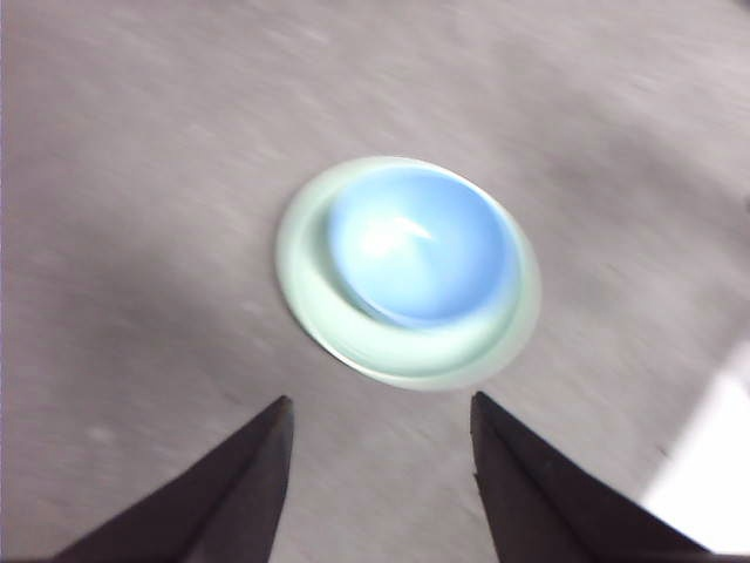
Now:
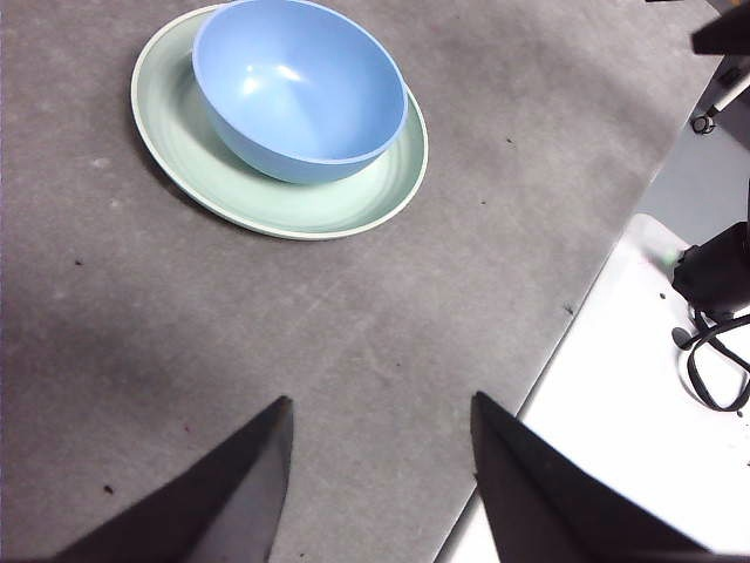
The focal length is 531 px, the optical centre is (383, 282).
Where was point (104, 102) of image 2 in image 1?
[258, 251]
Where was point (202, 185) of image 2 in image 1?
[330, 329]
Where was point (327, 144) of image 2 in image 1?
[438, 284]
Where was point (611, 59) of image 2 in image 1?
[731, 172]
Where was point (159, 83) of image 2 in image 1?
[302, 238]
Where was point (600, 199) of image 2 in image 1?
[709, 332]
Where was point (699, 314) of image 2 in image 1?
out of view
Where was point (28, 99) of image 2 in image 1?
[202, 251]
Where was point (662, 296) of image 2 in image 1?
out of view
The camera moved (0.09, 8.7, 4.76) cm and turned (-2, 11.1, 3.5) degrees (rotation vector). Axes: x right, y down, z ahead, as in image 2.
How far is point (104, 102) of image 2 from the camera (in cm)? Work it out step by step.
Same point in image 1: (258, 251)
Lens distortion: small
With the camera's turn undone = (258, 251) rotated by (2, -11.1, -3.5) degrees = (140, 241)
Shift in y = 241 − 102 = 139 px
Pixels from centre = 241 − 282 = -41 px
Depth = (focal length × move down − pixels from centre × move ahead) ÷ shift = (531 × 8.7 − (-41) × 4.76) ÷ 139 = (4619.7 − (-195.16)) ÷ 139 = 4814.86 ÷ 139 = 34.6 cm
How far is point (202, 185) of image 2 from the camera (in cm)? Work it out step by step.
Same point in image 1: (330, 329)
Lens distortion: small
With the camera's turn undone = (330, 329) rotated by (2, -11.1, -3.5) degrees = (226, 318)
Shift in y = 318 − 185 = 133 px
Pixels from centre = 318 − 282 = 36 px
Depth = (focal length × move down − pixels from centre × move ahead) ÷ shift = (531 × 8.7 − 36 × 4.76) ÷ 133 = (4619.7 − 171.36) ÷ 133 = 4448.34 ÷ 133 = 33.4 cm
